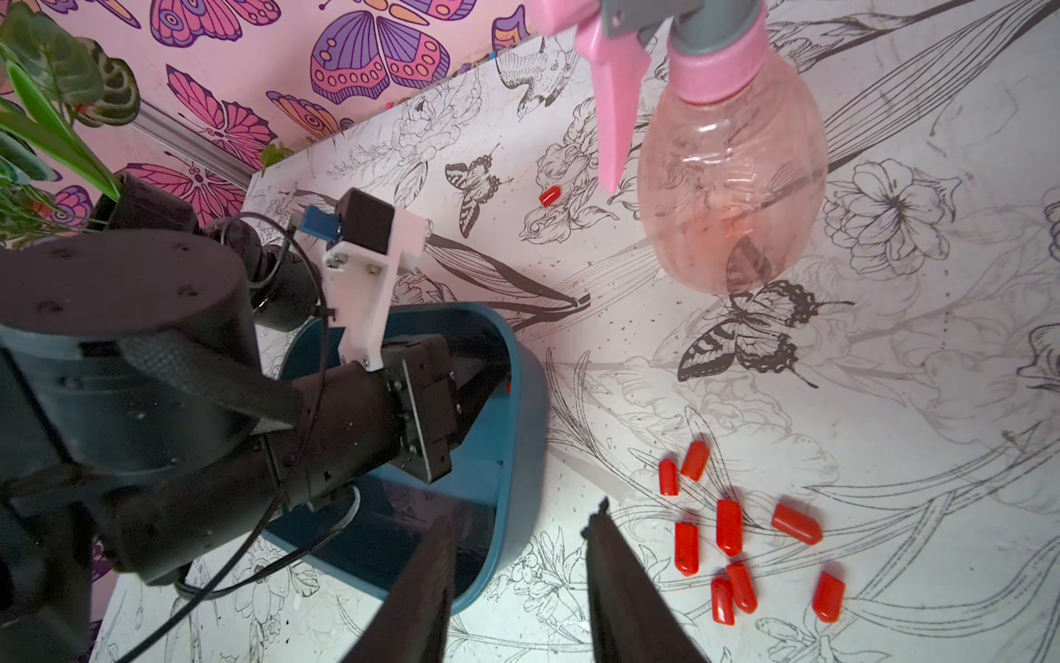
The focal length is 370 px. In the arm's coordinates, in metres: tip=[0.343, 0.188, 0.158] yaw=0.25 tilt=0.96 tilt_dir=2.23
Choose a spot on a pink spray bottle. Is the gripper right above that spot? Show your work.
Pink spray bottle: at (728, 189)
Where the gripper would land: (647, 512)
Error right in the picture ≈ 0.065 m
Error up in the picture ≈ 0.119 m
Picture right, in the arm's axes = (cos(yaw), sin(yaw)) = (cos(0.25), sin(0.25)) = (0.969, 0.247)
Picture up, in the arm's axes = (-sin(yaw), cos(yaw)) = (-0.247, 0.969)
Move = error right × picture right + error up × picture up = 0.065 × (0.969, 0.247) + 0.119 × (-0.247, 0.969) = (0.034, 0.131) m
Goal = tip + move = (0.343, 0.188) + (0.034, 0.131) = (0.377, 0.319) m
Length of the move = √(0.034² + 0.131²) = 0.135 m
Lined up (within 0.02 m)? 0.135 ≥ 0.02, so no
